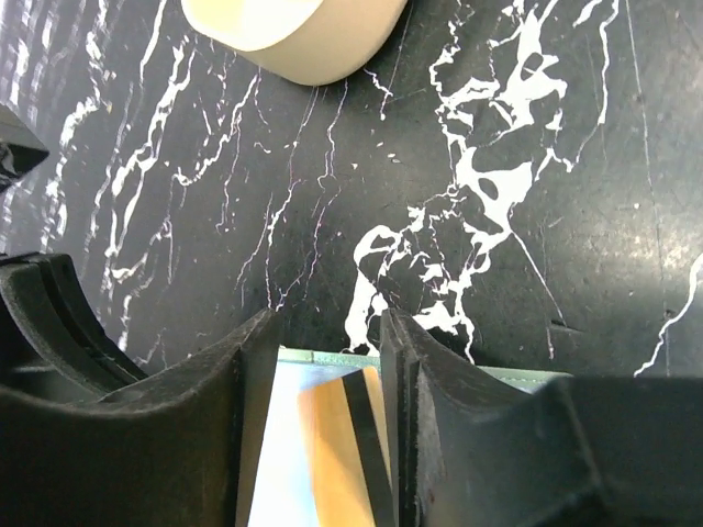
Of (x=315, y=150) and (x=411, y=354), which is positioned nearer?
(x=411, y=354)

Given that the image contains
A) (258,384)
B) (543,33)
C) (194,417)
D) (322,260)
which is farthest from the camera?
(322,260)

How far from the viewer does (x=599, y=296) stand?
0.418ft

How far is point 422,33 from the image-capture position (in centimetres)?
17.0

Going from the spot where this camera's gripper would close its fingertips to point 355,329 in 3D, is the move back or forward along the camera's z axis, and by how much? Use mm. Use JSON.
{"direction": "forward", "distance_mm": 26}

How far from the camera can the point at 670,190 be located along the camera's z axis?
120mm

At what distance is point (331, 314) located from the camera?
7.19 inches

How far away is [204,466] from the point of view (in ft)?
0.246

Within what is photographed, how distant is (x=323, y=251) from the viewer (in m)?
0.188

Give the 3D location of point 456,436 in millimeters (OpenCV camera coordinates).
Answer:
(15, 25, 64)

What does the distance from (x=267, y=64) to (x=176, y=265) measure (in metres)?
0.129

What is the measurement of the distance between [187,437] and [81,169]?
0.338m

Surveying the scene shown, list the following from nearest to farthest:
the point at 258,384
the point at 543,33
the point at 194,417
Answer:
the point at 194,417 < the point at 258,384 < the point at 543,33

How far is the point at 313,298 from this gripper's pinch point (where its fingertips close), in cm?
4.1

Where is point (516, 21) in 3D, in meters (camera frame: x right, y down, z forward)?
(0.057, -0.086, 0.149)

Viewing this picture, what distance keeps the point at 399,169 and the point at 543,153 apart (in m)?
0.053

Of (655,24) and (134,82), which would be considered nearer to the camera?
(655,24)

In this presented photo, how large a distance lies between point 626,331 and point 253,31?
20.8cm

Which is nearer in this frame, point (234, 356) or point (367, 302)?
point (234, 356)

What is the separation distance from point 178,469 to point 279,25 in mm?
208

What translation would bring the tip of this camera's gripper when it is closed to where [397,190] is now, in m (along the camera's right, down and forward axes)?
(0.026, -0.047, 0.021)

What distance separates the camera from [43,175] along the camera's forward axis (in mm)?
374

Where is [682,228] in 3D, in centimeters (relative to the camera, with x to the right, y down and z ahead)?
(9.1, -1.1, 11.7)

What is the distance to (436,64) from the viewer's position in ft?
0.541

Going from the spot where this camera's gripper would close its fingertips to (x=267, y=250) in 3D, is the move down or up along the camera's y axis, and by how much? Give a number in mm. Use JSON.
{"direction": "up", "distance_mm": 25}

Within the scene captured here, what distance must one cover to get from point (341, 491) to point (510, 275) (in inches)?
3.94

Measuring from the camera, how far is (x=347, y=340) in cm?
17.7
